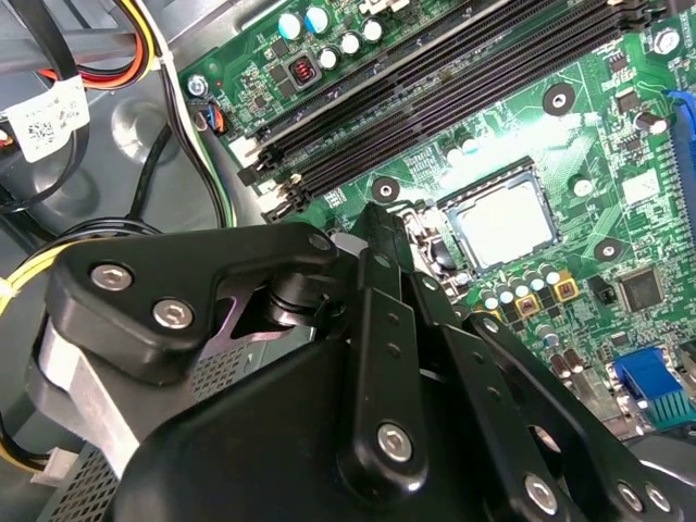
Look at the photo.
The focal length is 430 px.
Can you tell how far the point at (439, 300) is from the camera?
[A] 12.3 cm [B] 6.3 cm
[A] 12.3 cm
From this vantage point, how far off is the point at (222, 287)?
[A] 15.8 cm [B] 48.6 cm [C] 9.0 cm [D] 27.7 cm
[C] 9.0 cm
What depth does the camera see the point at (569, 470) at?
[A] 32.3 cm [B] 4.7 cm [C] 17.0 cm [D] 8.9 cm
[D] 8.9 cm
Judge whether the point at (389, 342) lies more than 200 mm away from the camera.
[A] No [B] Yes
[A] No
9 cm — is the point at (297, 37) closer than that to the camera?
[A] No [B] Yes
[A] No
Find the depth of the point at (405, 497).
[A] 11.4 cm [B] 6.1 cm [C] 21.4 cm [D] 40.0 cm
[B] 6.1 cm
